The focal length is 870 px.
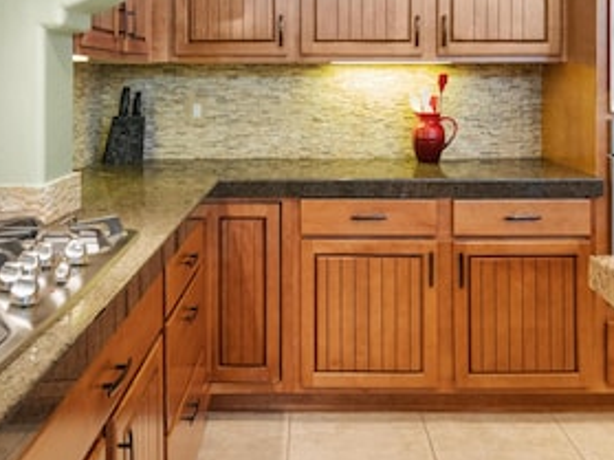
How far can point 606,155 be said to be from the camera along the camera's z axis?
10.4 feet

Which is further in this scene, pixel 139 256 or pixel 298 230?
pixel 298 230

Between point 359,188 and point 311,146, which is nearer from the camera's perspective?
point 359,188

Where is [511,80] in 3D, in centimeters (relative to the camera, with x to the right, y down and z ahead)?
(91, -66, 381)

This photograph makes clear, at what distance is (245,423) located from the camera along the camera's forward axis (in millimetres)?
3270

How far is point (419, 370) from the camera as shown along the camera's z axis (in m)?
3.29

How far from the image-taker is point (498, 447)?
305cm

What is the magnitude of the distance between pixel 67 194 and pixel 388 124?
1808mm

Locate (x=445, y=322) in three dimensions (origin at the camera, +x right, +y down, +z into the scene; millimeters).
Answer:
(515, 339, 3266)

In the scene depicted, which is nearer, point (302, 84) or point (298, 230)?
point (298, 230)

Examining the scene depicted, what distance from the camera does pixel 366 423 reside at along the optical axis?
129 inches

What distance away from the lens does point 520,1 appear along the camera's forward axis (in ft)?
11.2

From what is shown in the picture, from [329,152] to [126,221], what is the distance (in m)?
1.79

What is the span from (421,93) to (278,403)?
1.41 m

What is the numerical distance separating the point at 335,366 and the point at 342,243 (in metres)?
0.47

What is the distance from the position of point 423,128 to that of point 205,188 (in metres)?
1.15

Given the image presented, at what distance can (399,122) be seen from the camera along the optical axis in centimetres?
383

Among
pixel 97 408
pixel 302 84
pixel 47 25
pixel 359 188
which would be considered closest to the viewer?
pixel 97 408

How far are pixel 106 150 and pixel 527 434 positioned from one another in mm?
2036

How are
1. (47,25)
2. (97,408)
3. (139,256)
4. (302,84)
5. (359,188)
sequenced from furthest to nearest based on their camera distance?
(302,84), (359,188), (47,25), (139,256), (97,408)

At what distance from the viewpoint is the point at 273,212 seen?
3.22 meters

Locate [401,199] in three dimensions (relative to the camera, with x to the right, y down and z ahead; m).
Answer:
(0.35, -0.12, 3.20)

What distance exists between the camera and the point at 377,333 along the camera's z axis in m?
3.28
